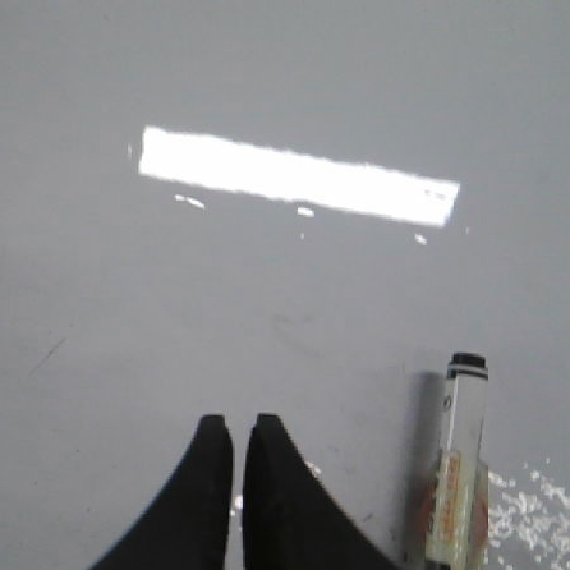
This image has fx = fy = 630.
Operator: Where's the marker located at (x=451, y=531) relative to you, gripper frame, all three ways? Answer in a sentence.
Robot: To touch the marker located at (x=451, y=531), the robot must shift its gripper 8.0 centimeters to the right, 10.1 centimeters down and 9.3 centimeters forward.
